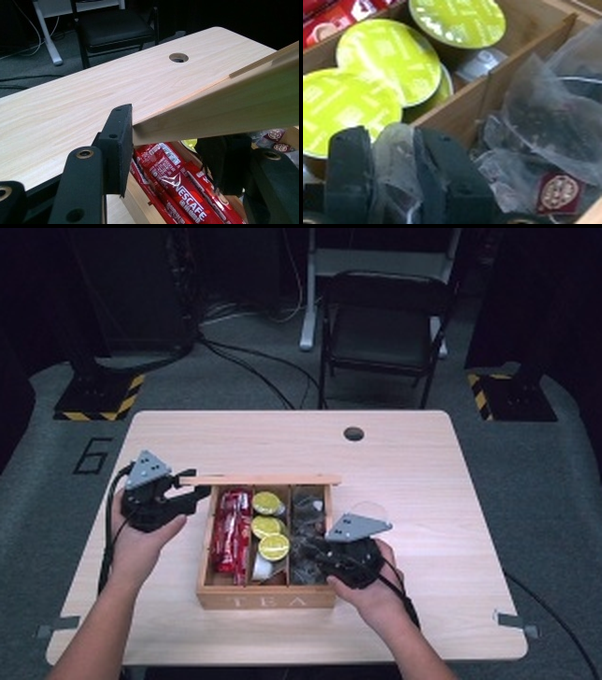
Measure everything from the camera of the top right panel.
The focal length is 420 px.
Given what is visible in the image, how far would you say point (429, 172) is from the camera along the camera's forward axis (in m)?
0.085

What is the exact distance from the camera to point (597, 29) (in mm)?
219

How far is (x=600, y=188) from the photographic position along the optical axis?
17.7cm

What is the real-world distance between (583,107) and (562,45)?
49 millimetres

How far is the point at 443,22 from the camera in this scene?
0.222m

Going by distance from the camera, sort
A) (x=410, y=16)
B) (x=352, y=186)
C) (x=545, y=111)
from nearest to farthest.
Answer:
(x=352, y=186), (x=545, y=111), (x=410, y=16)

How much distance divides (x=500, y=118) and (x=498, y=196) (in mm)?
37

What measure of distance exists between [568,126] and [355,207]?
13.9cm

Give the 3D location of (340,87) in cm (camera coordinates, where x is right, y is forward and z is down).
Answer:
(-4.7, 17.4, -1.0)

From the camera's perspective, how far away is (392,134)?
11.0 centimetres

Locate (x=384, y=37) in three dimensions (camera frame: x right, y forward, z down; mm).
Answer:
(-34, 212, -38)

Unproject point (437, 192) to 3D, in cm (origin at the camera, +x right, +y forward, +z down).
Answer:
(-0.3, 8.0, 1.5)

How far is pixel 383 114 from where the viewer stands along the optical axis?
0.167 meters

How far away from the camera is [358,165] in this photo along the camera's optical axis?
83mm

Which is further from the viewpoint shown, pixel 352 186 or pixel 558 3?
pixel 558 3

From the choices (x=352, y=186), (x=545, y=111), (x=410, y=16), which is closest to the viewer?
(x=352, y=186)

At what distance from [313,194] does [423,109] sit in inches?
4.86

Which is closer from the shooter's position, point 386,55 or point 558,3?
point 386,55

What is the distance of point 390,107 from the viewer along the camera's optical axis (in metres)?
0.172

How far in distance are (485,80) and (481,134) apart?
3.7 cm

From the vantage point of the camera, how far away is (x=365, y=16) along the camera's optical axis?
0.223 meters

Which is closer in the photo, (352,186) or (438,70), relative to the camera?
(352,186)

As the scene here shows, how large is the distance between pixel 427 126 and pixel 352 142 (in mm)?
89
